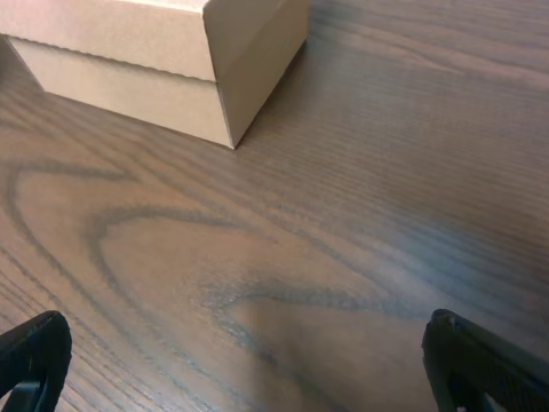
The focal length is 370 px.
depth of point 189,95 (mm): 228
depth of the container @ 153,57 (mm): 205
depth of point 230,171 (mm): 247
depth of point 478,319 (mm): 189
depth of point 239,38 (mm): 208
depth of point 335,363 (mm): 182
